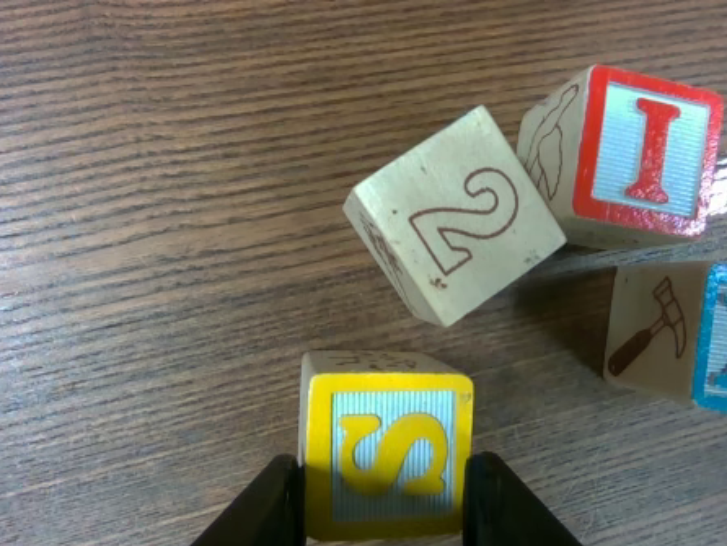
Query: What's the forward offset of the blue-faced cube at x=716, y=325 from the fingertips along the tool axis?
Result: 21 mm.
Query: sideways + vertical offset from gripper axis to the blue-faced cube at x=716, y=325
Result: Right by 66 mm, then up by 21 mm.
